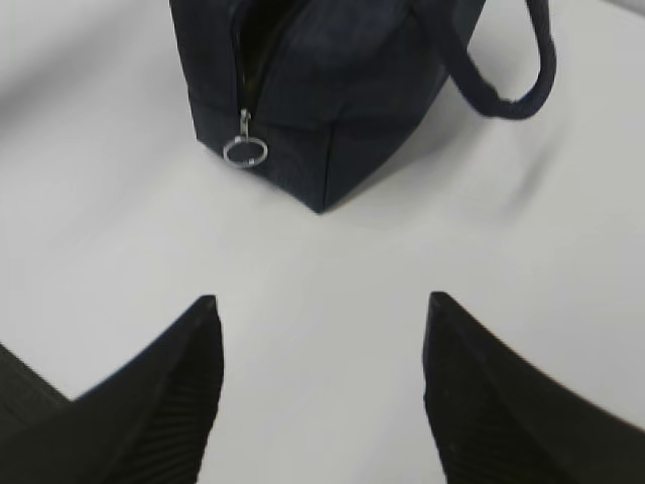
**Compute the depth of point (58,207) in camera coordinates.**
About 39.0 cm

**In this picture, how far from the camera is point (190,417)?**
About 9.5 cm

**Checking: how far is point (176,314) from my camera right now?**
About 35.1 cm

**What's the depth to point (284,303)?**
About 35.6 cm

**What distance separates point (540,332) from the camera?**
About 34.8 cm

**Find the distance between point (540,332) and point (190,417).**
About 31.1 cm

